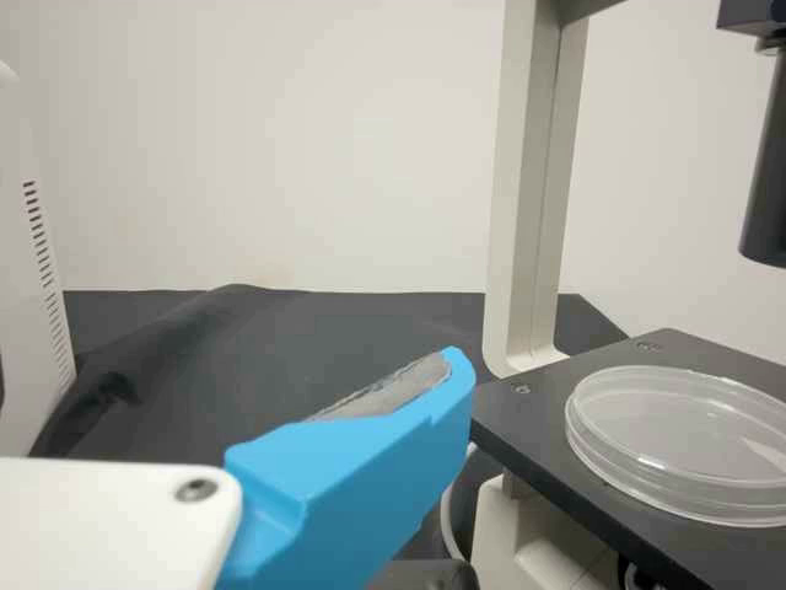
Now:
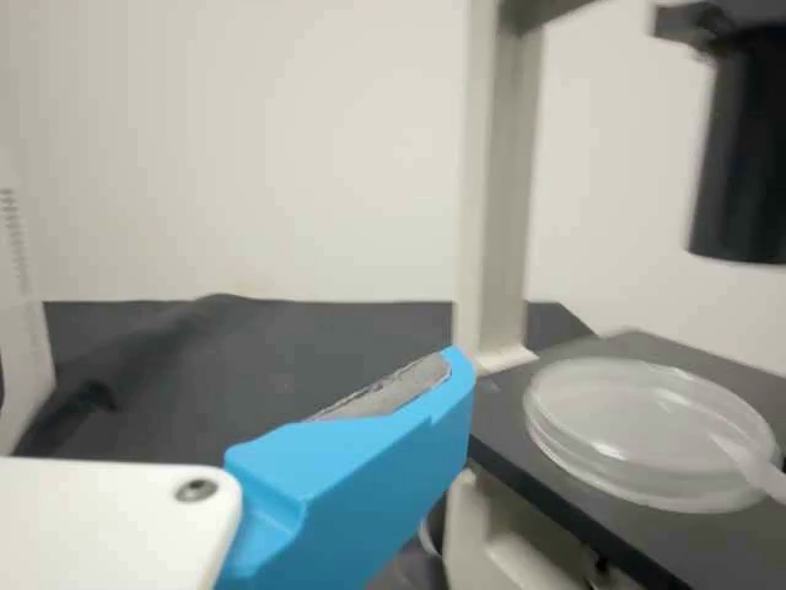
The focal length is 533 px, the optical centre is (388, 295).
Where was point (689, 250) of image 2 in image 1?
[744, 252]
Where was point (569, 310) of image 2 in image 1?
[588, 302]
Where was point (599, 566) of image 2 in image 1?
[639, 580]
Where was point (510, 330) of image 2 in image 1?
[542, 328]
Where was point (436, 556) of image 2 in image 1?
[466, 564]
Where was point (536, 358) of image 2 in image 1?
[565, 357]
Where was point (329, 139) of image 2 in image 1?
[348, 129]
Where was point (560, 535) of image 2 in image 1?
[593, 544]
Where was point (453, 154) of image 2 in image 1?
[474, 145]
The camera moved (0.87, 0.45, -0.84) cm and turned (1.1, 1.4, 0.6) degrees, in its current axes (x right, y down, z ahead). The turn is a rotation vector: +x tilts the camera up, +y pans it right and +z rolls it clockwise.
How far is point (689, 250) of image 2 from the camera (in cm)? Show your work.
Match in image 1: (744, 252)
Lens distortion: small
Corrected for the turn = (744, 252) rotated by (-1.1, -1.4, -0.6) degrees = (725, 259)
Shift in x = 725 - 689 = 36 px
Pixels from centre = 725 - 388 = 337 px
Depth = (focal length * move right - pixels from centre * move ahead) / shift = (533 * 0.87 - 337 * (-0.84)) / 36 = (463.71 - (-283.08)) / 36 = 746.79 / 36 = 20.7 cm
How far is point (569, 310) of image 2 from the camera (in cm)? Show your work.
Match in image 1: (588, 302)
Lens distortion: small
Corrected for the turn = (588, 302) rotated by (-1.1, -1.4, -0.6) degrees = (573, 310)
Shift in x = 573 - 569 = 4 px, too small to triangulate
Estimated depth ≈ 96.5 cm
